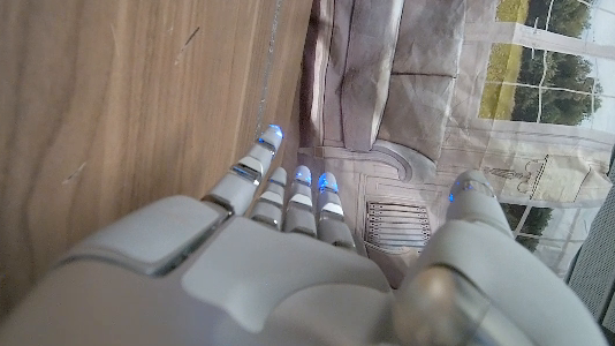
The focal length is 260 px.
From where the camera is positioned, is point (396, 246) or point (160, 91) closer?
point (160, 91)

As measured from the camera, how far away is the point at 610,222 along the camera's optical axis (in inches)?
40.79

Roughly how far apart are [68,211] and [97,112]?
0.046 meters

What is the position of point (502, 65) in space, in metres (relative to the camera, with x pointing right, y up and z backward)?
(0.432, 0.220, -0.531)

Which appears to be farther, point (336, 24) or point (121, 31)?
point (336, 24)

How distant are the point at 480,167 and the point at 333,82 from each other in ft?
1.361

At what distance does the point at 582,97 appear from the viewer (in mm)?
524

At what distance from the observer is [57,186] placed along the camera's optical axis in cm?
12.4

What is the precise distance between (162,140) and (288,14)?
33.0cm

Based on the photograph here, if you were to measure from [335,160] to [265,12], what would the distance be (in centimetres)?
34.7

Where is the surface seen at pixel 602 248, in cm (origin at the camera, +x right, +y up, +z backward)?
(134.9, -31.8, -105.7)

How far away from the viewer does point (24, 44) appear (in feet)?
0.330

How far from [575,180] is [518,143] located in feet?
0.538

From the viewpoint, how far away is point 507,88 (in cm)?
53.6

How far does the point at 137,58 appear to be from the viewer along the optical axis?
15.1 cm

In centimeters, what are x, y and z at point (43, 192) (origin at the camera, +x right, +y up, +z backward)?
(-11.2, -0.8, -11.9)

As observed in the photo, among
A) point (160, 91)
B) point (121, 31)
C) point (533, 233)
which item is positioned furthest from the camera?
point (533, 233)

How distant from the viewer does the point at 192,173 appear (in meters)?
0.239

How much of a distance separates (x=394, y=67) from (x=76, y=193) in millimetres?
620

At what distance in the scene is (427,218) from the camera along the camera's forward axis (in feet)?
2.119

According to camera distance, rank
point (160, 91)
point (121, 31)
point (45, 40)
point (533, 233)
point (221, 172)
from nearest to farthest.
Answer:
point (45, 40)
point (121, 31)
point (160, 91)
point (221, 172)
point (533, 233)

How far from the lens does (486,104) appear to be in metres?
0.551
